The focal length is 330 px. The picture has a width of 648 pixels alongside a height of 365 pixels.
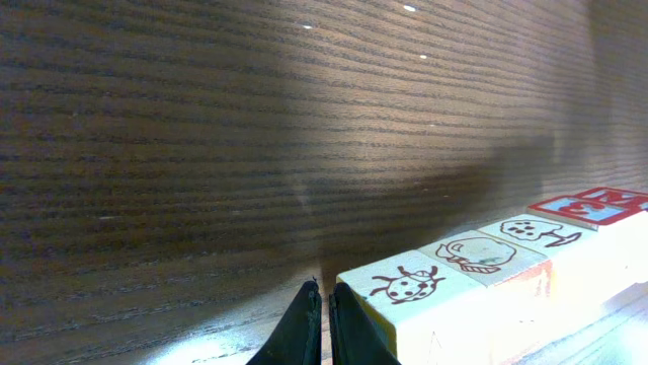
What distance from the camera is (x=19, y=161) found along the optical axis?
2.65 inches

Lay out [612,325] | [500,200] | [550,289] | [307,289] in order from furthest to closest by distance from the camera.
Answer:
1. [612,325]
2. [500,200]
3. [550,289]
4. [307,289]

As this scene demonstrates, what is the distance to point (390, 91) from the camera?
12.0cm

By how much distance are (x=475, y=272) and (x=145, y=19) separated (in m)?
0.112

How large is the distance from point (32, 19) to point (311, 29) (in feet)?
0.215

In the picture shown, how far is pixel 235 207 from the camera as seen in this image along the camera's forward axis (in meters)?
0.094

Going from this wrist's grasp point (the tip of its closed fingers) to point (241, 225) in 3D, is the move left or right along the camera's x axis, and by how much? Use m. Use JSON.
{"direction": "left", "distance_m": 0.024}

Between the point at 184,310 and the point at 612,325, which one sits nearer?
the point at 184,310

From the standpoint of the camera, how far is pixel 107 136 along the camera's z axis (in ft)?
0.246

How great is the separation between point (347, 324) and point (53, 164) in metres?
0.072

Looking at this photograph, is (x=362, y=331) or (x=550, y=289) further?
(x=550, y=289)

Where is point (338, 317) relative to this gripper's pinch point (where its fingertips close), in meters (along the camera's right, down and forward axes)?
(0.004, -0.004, -0.022)

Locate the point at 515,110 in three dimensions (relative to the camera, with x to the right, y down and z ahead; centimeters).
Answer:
(9.7, -3.8, 16.8)

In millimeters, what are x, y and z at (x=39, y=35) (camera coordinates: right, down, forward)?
(-59, -30, 67)

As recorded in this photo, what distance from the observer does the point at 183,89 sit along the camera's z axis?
0.082 meters

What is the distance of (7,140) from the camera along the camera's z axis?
6.6 centimetres

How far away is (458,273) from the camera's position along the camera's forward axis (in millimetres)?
99

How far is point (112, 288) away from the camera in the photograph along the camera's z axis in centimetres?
7.9

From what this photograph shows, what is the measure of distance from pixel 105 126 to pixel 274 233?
0.052 metres

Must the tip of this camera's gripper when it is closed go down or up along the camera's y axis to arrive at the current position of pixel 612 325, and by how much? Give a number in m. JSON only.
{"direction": "down", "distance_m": 0.097}

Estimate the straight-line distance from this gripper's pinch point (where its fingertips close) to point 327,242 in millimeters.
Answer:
22

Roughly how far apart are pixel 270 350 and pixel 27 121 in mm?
68

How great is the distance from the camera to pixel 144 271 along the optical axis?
83mm

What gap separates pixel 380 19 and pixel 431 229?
0.086 metres

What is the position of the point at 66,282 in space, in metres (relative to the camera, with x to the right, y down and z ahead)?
(-0.059, 0.023, 0.074)

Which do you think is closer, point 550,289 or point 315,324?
point 315,324

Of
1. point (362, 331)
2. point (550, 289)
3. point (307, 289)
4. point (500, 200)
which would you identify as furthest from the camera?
point (500, 200)
